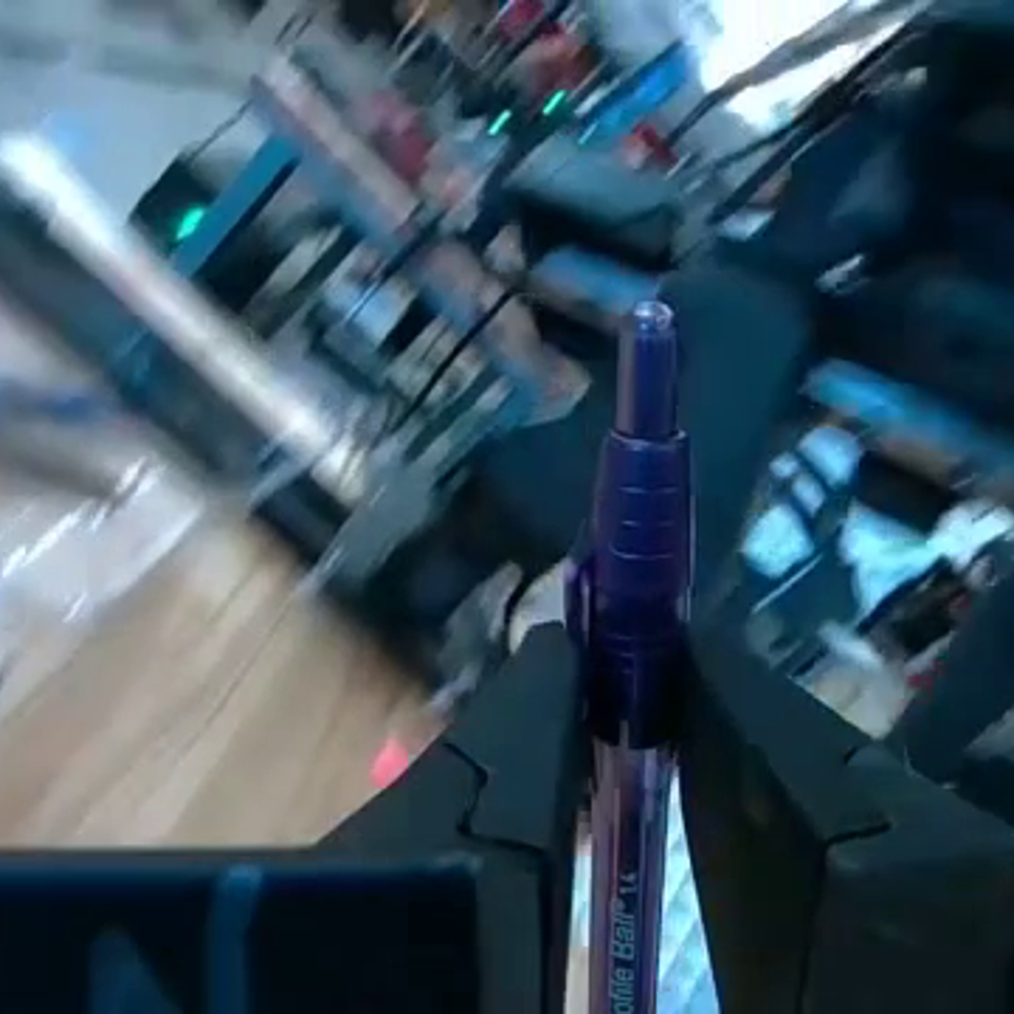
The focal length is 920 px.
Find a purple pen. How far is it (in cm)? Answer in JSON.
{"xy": [629, 590], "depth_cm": 9.3}
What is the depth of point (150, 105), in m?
3.363
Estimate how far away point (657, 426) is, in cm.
9.0
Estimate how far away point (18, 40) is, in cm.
285.2
